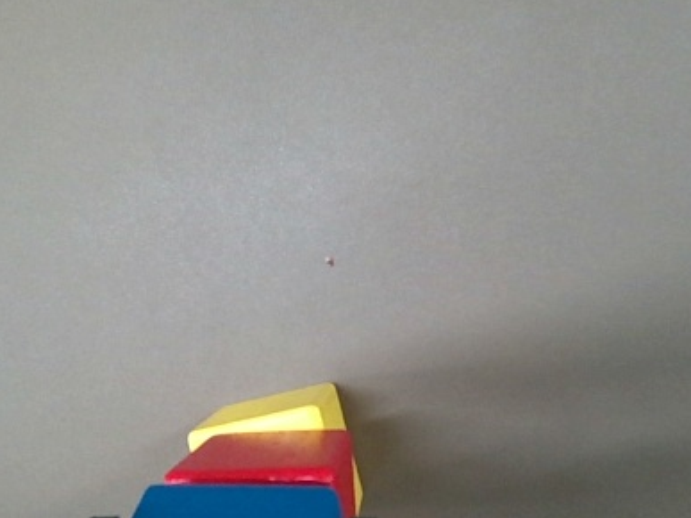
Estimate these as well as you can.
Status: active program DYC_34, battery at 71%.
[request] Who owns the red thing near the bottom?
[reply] The photo can't tell me who owns it.
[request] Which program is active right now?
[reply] The active program is DYC_34.
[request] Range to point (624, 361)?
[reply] 26.9cm.
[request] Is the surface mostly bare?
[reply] Yes, mostly bare.
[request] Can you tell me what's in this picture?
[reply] Yellow, red and blue block-like objects sit close together at the bottom of the view, against a mostly empty grey surface.
